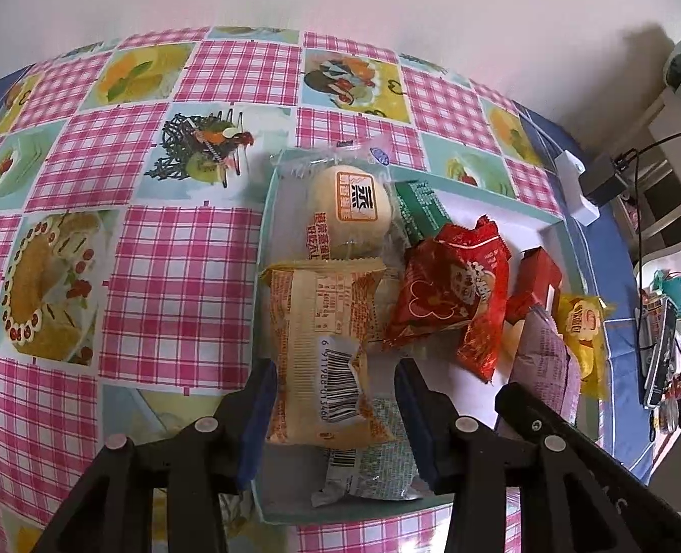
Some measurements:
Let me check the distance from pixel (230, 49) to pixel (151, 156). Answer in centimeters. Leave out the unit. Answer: 18.1
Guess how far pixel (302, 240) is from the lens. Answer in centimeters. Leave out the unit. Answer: 17.5
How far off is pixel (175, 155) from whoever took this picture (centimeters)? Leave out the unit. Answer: 21.4
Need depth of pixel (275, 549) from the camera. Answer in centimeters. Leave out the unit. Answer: 13.1
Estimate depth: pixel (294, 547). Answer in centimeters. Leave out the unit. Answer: 13.4
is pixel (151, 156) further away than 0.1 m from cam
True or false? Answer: True.
